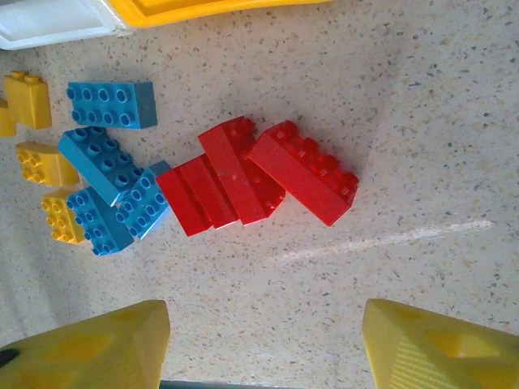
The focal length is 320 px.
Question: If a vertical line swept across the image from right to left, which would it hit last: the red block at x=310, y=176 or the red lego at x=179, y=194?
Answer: the red lego

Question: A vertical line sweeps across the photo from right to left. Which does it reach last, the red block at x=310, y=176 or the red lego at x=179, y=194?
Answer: the red lego

